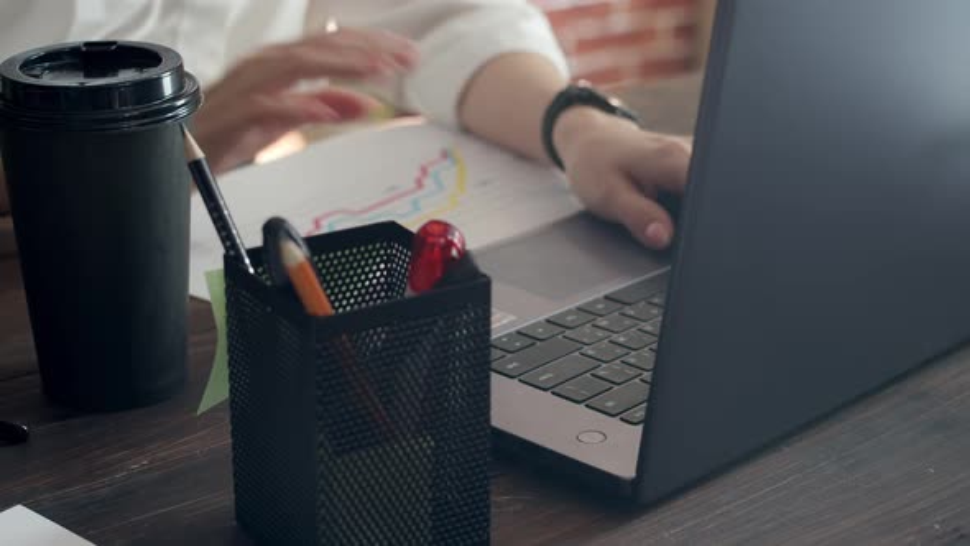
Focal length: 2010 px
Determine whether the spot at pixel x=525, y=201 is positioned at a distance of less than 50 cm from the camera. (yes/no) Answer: no
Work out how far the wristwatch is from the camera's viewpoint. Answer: The camera is 117.2 cm from the wristwatch.
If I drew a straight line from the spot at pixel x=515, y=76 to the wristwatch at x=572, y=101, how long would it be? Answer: approx 9.9 cm
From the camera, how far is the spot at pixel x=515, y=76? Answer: It's 126.2 cm away.
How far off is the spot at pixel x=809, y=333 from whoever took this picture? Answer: Estimated at 78.4 cm.
